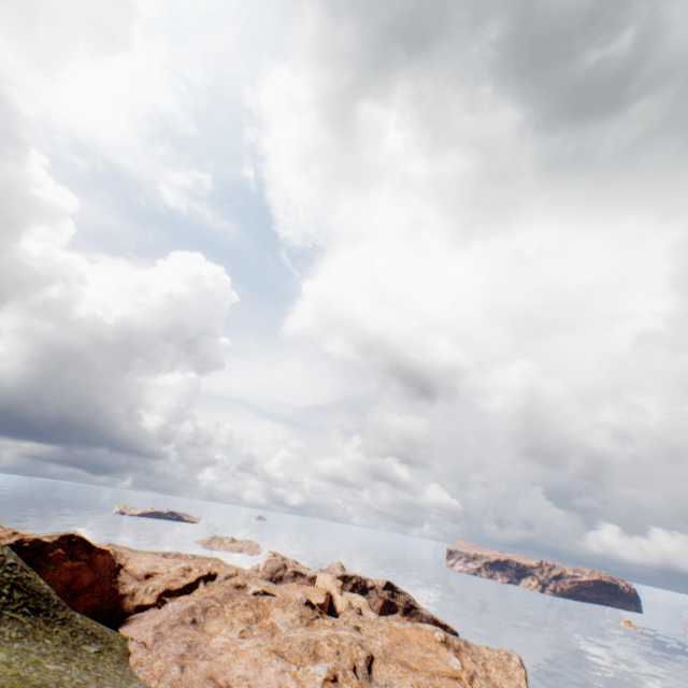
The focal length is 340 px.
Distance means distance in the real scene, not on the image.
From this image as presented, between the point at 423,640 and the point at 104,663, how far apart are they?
3940cm

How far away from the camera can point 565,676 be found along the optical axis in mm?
76188

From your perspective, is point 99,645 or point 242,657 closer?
point 99,645

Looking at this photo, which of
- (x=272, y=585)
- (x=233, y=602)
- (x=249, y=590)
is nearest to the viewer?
(x=233, y=602)

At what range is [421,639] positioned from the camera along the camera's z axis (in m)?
47.7

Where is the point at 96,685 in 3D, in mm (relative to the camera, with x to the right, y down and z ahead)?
(-15982, 22014, 22188)

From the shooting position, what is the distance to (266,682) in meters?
30.8

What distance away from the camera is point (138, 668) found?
93.2 ft

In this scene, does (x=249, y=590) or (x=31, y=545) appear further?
(x=249, y=590)

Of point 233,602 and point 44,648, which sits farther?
point 233,602

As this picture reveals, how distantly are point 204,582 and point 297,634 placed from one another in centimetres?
2776

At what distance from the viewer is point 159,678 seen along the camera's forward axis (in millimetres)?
26891

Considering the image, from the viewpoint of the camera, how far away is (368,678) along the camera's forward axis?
35.2 meters

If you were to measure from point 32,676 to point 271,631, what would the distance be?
107ft

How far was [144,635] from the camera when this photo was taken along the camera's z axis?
113ft

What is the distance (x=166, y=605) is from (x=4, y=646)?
3703 centimetres

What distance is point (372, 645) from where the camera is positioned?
4322 centimetres

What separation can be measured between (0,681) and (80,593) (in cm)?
3160

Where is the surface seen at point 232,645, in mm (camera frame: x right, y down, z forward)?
(-11553, 31310, 35719)

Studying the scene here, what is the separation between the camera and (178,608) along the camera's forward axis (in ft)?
144

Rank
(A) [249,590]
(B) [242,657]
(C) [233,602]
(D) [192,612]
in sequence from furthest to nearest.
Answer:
(A) [249,590] → (C) [233,602] → (D) [192,612] → (B) [242,657]

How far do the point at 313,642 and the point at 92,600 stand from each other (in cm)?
2868

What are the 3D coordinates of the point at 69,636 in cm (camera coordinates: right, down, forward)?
(-2241, 2390, 2806)
